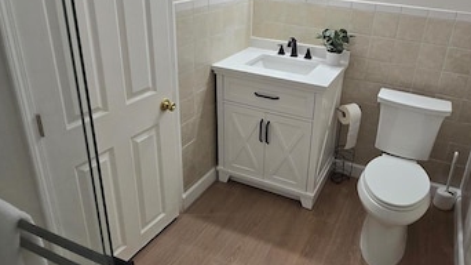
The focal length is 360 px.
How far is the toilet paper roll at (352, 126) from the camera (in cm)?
233.2
